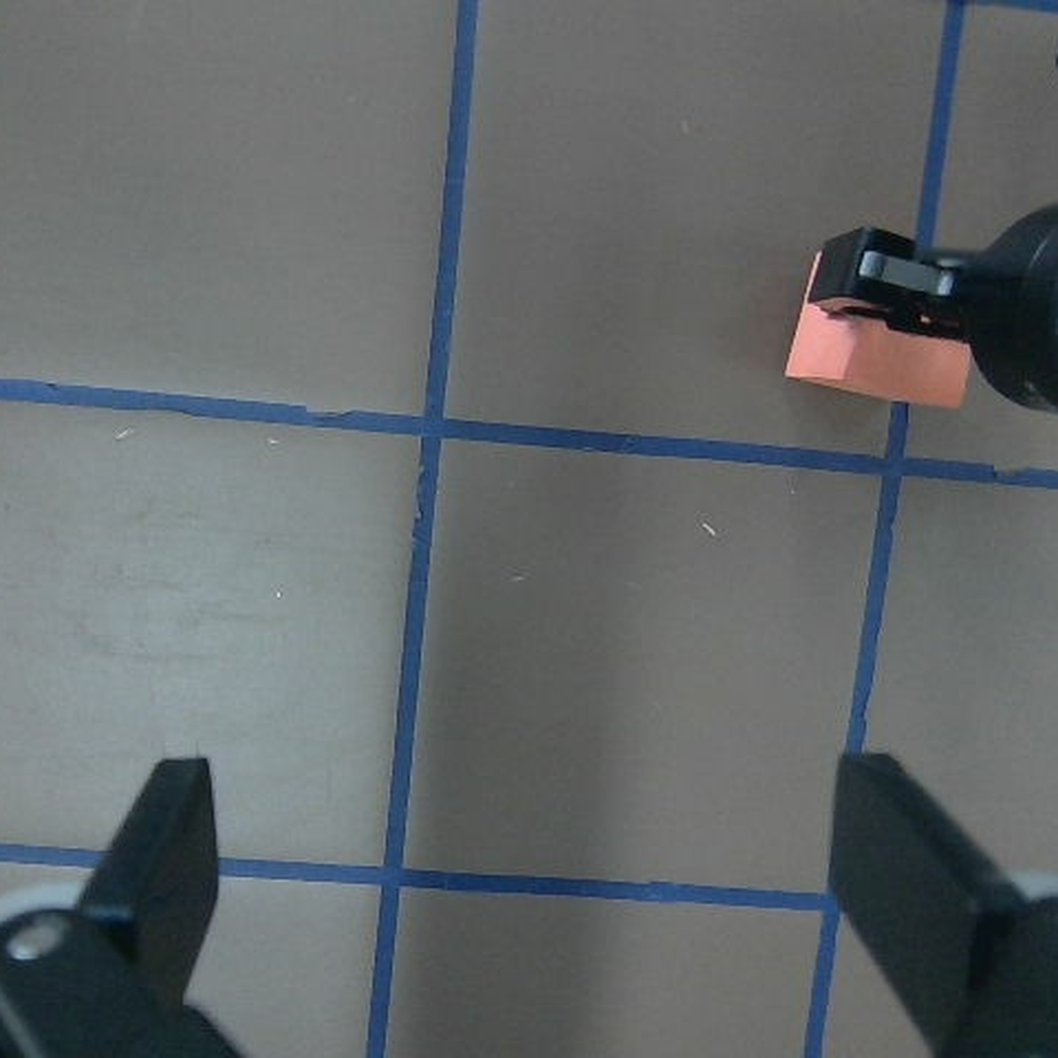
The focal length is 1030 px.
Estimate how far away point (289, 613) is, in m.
0.525
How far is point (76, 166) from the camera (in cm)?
49.6
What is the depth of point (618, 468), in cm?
52.6
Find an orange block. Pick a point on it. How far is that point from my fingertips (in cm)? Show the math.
Where the fingertips would meet: at (522, 776), depth ≈ 15.9 cm
Orange block: at (854, 353), depth ≈ 46.5 cm
Forward = object depth - fingertip depth = 46.5 - 15.9 = 30.6 cm
Right of the fingertips ≈ 17.2 cm
Down from the fingertips ≈ -11.6 cm
Distance = √(forward² + right² + down²) = √(30.6² + 17.2² + (-11.6)²) = 37.0 cm
